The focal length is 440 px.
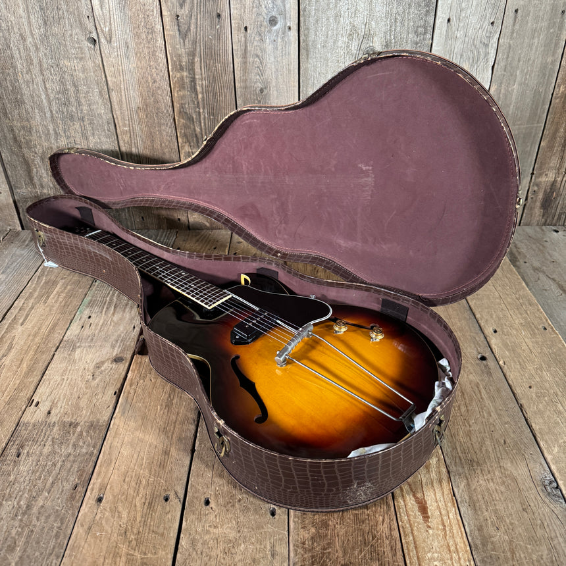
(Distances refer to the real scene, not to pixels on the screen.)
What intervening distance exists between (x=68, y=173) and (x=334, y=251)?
919 millimetres

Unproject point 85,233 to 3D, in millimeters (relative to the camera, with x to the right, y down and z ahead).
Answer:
(-632, -157, 1414)

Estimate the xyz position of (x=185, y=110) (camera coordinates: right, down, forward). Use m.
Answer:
(-0.32, -0.56, 1.44)

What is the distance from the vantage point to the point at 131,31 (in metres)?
1.30

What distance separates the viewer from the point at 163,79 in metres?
1.38

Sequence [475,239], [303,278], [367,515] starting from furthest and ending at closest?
[303,278]
[475,239]
[367,515]

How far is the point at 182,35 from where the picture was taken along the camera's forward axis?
130cm

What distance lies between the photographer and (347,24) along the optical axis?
1.27 m

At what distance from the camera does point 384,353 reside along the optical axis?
3.12ft

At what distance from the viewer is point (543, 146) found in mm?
1489

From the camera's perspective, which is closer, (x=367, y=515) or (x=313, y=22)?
(x=367, y=515)

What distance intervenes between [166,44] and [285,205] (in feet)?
2.06

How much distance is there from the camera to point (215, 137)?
117cm

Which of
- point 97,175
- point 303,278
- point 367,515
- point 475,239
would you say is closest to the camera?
point 367,515

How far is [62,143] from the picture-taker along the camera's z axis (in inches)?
59.7

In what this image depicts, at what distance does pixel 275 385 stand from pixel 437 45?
1098 mm

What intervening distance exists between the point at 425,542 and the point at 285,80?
49.7 inches

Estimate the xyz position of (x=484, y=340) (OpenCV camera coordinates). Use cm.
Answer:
(54, 15, 118)

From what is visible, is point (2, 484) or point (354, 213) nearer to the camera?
point (2, 484)

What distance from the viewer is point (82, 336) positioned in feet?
3.92

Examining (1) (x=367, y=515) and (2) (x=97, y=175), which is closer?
(1) (x=367, y=515)

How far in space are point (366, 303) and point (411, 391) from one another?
279 mm

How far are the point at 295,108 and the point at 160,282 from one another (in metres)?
0.58
